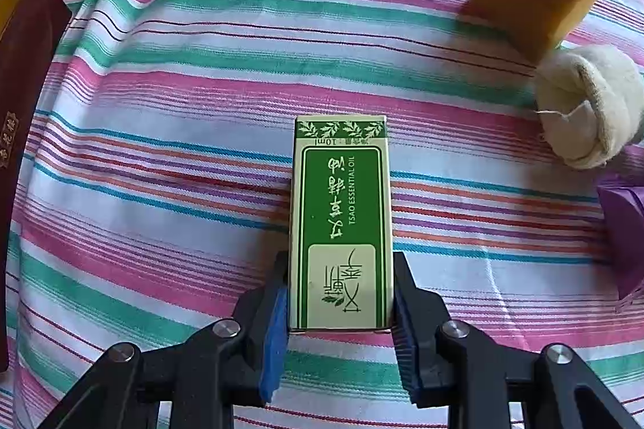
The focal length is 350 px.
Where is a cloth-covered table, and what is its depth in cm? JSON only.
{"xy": [210, 42], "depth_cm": 18.0}
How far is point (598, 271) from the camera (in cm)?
12.8
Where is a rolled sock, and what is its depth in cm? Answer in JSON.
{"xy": [592, 105], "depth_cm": 11.9}
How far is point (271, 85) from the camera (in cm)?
16.9
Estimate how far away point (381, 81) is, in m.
0.170
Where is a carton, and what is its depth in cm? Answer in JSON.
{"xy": [342, 220], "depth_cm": 10.4}
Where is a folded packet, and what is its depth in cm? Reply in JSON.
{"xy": [635, 231], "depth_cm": 11.3}
